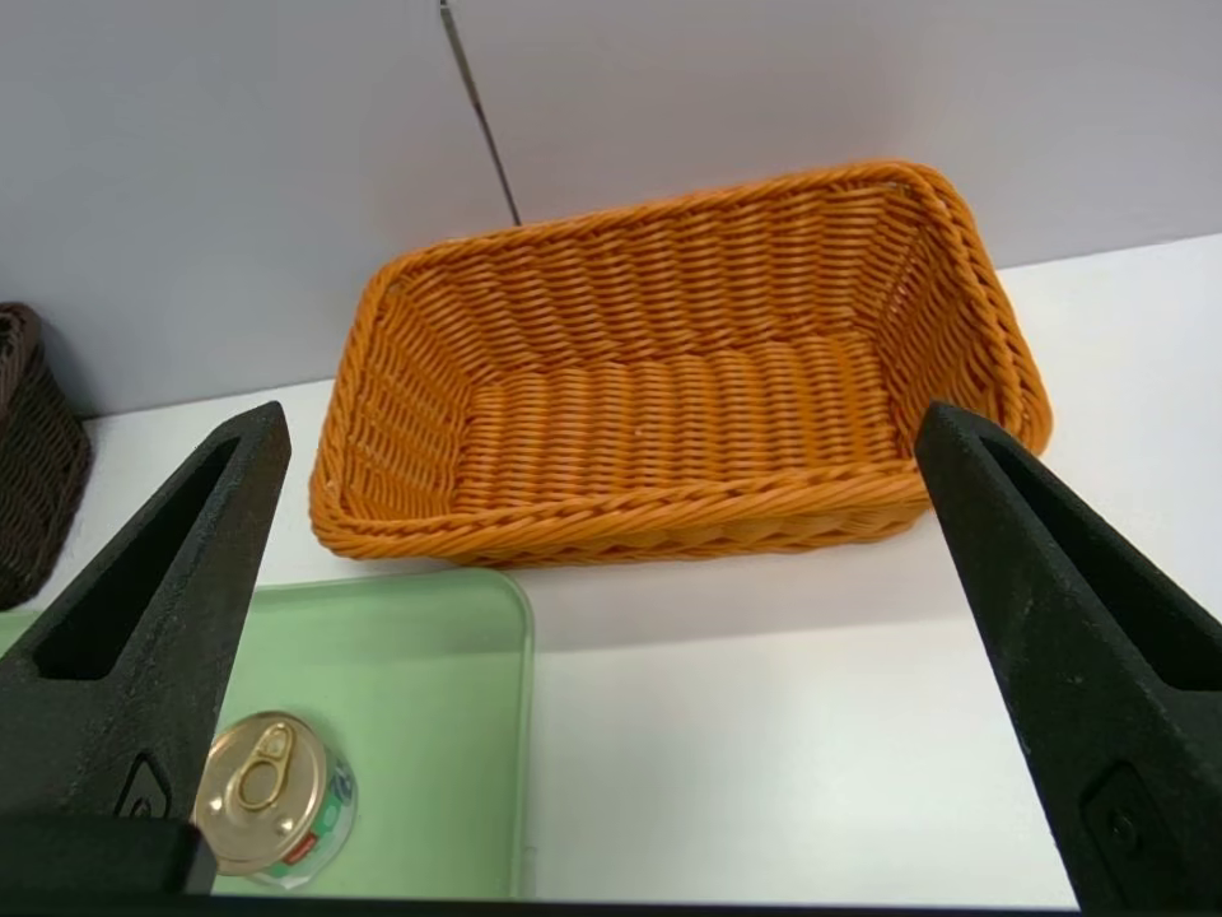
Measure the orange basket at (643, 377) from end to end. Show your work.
True span ≈ 29.9 cm
Edge pixels: (318, 451), (1015, 324)
Apparent span = √((1015 − 318)² + (451 − 324)²) = 708 px
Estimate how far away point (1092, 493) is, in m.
0.37
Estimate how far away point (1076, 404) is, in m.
0.40
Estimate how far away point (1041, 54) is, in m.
0.37
